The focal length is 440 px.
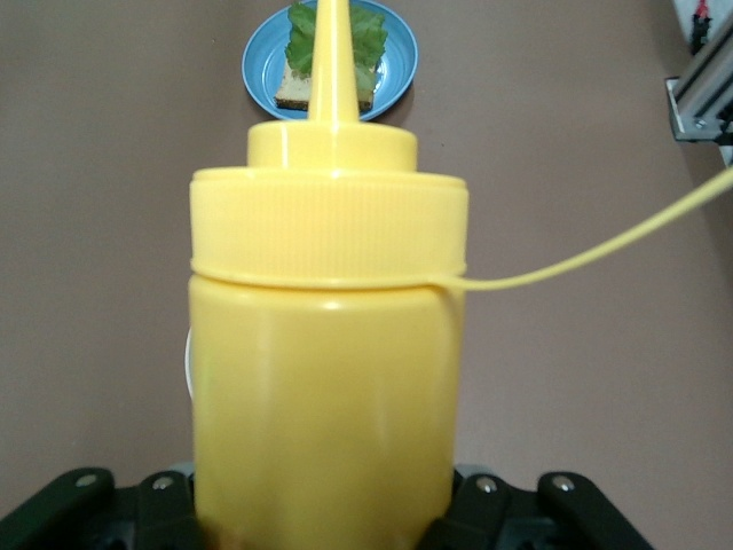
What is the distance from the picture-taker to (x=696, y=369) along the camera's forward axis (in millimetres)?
373

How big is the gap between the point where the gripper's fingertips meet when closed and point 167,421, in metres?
0.272

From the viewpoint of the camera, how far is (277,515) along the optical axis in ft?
0.269

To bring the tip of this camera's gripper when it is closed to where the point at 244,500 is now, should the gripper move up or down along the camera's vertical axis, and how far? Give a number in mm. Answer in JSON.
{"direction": "up", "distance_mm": 17}

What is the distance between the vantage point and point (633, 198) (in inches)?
17.27

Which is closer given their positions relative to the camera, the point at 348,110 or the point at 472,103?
the point at 348,110

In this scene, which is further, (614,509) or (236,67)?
(236,67)

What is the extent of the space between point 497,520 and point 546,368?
308 millimetres

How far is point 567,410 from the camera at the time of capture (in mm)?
364

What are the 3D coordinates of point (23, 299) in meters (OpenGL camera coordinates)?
(-0.333, -0.022, -0.423)

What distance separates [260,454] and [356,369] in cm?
2.4

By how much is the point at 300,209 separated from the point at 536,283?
37.4 cm

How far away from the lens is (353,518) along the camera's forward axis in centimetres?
8.3

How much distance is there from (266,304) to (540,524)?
0.077 m

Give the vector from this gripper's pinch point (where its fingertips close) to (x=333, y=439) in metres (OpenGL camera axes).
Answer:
(0.005, 0.031, 0.085)

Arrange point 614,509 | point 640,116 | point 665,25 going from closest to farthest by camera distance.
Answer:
point 614,509 < point 640,116 < point 665,25

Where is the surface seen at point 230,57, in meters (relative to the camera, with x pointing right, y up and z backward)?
(-0.168, 0.265, -0.533)

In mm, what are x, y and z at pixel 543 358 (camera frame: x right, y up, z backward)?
(150, -70, -382)

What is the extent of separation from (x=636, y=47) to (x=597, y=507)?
0.590 meters

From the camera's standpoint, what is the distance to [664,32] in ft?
1.711

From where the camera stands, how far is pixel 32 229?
45.2cm

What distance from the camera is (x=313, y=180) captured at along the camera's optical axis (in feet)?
0.238

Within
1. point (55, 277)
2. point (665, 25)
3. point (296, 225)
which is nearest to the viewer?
point (296, 225)

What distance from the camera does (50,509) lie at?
9.0cm

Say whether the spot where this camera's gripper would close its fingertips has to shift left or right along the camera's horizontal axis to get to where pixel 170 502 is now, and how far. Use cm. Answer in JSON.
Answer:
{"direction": "left", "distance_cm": 3.4}

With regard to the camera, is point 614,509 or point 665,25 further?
point 665,25

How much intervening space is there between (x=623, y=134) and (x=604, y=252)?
0.148 m
